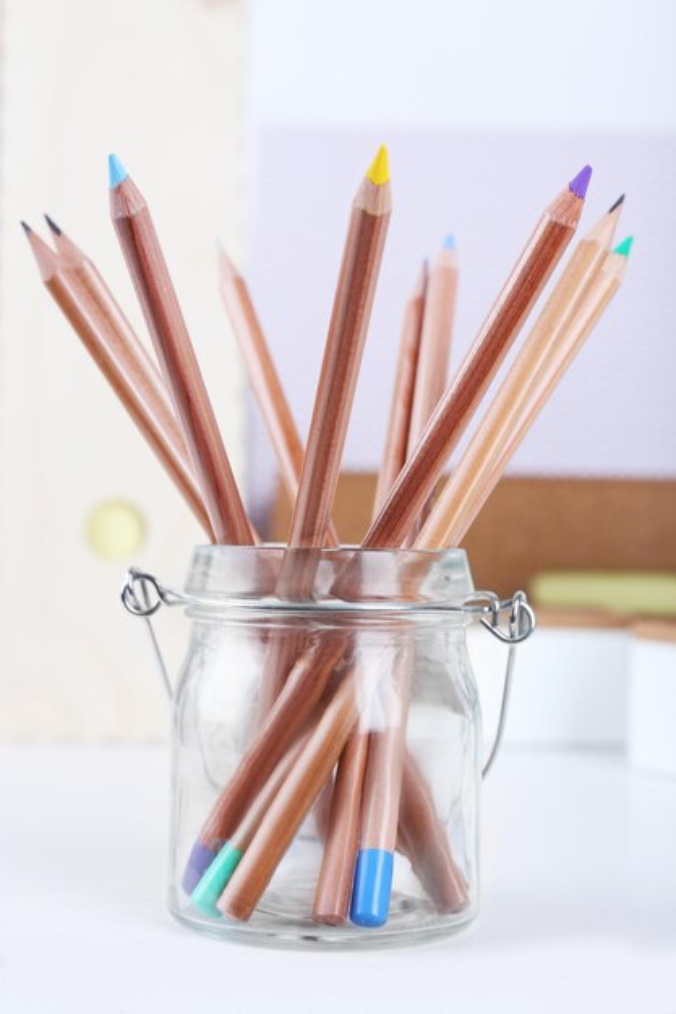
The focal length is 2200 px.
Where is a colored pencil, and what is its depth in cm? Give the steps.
Location: (462, 400)
Edge pixels: (229, 886), (584, 172)
Size in pixels = √((584 - 229)² + (886 - 172)²) = 797 px
True size ≈ 17.3 cm
Distance from the camera = focal length × true size / size in pixels = 2200 × 17.3 / 797 = 47.8 cm
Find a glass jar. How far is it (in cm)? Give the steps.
Location: (325, 744)
Edge pixels: (325, 553), (328, 945)
Size in pixels = √((328 - 325)² + (945 - 553)²) = 392 px
True size ≈ 8.8 cm
Distance from the camera = focal length × true size / size in pixels = 2200 × 8.8 / 392 = 49.4 cm
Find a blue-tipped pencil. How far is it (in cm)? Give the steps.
Location: (383, 797)
Edge pixels: (367, 924), (402, 651)
Size in pixels = √((402 - 367)² + (924 - 651)²) = 275 px
True size ≈ 6.0 cm
Distance from the camera = focal length × true size / size in pixels = 2200 × 6.0 / 275 = 48.0 cm
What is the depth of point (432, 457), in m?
0.48
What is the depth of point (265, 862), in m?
0.47
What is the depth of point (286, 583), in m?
0.48
